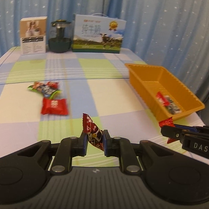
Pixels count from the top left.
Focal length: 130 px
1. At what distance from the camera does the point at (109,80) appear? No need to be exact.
Around 461 millimetres
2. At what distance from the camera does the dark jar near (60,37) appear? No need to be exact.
Around 551 millimetres
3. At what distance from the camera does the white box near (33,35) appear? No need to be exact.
Around 476 millimetres
